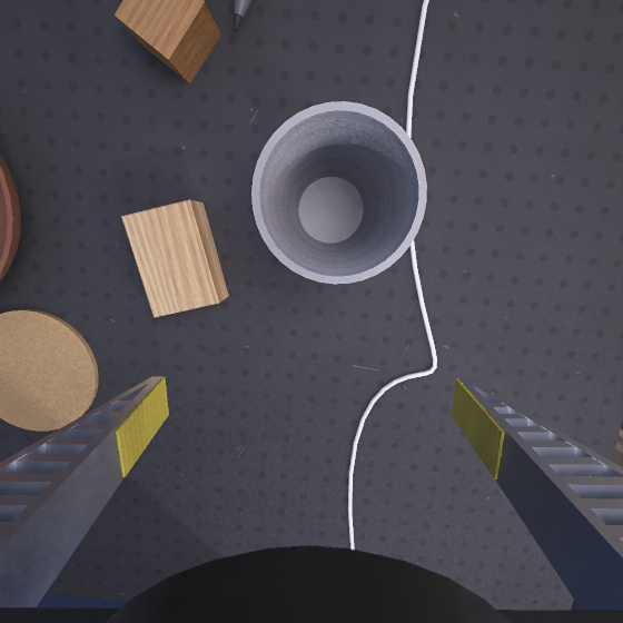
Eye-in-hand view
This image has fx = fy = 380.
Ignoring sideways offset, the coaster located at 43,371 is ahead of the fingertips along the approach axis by 112mm.
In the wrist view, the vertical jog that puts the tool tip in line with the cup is 79mm up.
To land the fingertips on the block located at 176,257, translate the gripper 79mm left, 42mm up and 91mm forward.
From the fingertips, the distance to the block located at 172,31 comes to 193mm.
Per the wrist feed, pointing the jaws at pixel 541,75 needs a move up.
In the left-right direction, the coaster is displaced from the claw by 185mm left.
